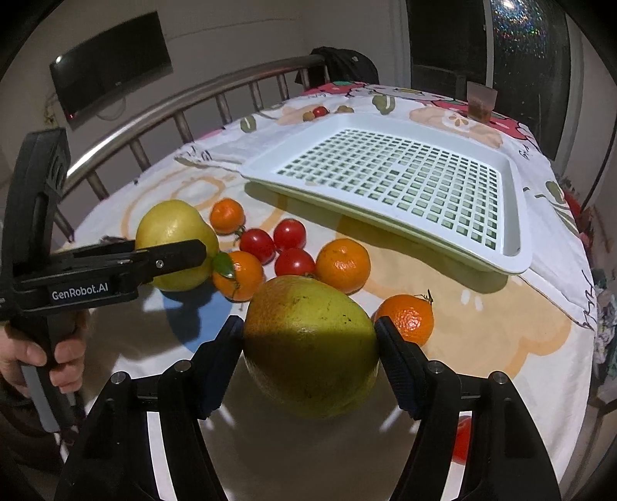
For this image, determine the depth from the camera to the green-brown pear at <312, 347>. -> About 0.081 m.
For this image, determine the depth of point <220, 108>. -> About 0.570 m.
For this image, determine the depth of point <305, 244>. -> About 0.214 m.
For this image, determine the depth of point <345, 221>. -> About 0.231 m.
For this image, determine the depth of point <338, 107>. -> About 0.457 m.
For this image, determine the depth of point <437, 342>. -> About 0.138 m.
